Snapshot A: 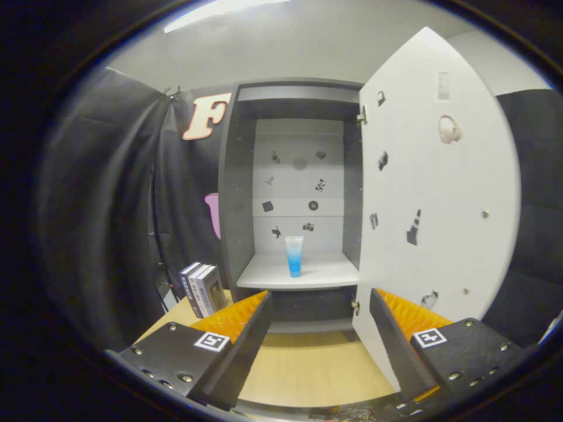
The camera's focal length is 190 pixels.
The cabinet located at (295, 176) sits 75.6 centimetres from the camera.
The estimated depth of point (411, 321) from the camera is 7.2 centimetres.
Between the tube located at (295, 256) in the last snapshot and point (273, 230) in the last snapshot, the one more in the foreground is the tube located at (295, 256) in the last snapshot.
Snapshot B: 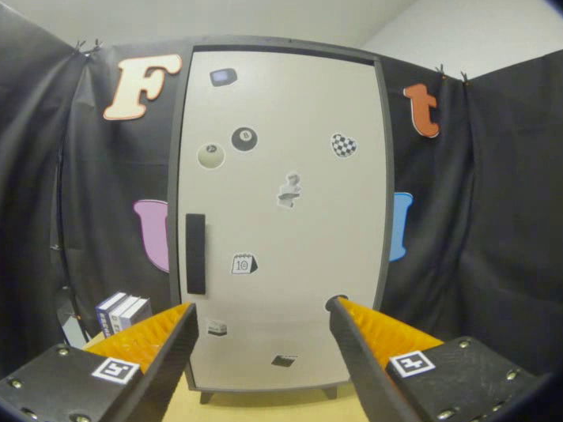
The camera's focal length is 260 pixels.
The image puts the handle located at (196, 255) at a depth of 37.7 centimetres.
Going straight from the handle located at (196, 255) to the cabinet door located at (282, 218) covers 14.8 centimetres.
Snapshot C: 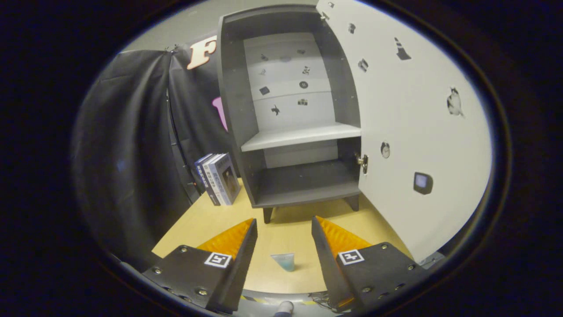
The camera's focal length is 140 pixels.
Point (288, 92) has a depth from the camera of 17.2 centimetres.
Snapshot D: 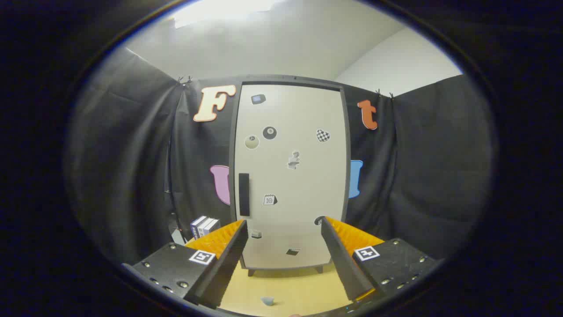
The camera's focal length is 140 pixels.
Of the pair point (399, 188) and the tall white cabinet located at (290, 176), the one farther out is point (399, 188).
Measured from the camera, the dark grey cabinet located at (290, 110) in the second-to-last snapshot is 18.4 centimetres away.
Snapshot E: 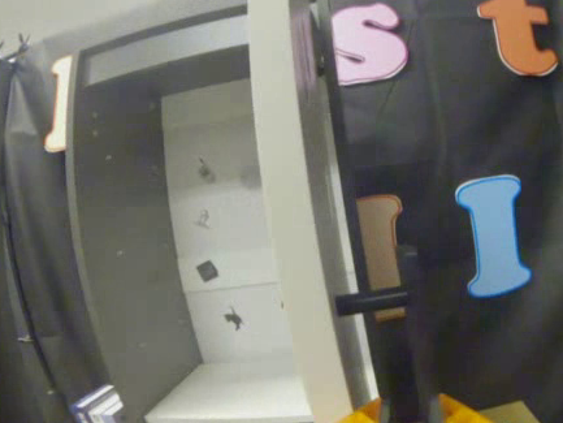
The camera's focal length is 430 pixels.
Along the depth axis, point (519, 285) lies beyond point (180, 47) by 14.2 centimetres.
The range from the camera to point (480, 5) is 35.0 centimetres.
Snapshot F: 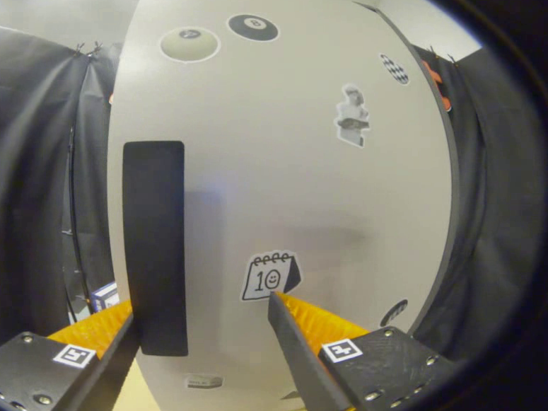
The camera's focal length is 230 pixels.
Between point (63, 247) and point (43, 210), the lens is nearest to point (43, 210).
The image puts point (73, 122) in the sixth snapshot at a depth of 55.2 centimetres.
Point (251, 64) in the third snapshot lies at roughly 15.5 centimetres from the camera.
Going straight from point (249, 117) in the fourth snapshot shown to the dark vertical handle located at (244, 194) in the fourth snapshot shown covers 26.0 centimetres.
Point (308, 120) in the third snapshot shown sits 19.0 centimetres from the camera.
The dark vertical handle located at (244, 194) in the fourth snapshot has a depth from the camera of 39.4 centimetres.
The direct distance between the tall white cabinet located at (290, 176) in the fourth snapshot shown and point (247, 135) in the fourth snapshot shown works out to 18.5 centimetres.
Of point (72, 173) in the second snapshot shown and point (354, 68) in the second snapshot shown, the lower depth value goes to point (354, 68) in the second snapshot shown.
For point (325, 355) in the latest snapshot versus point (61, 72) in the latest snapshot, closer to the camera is point (325, 355) in the latest snapshot.
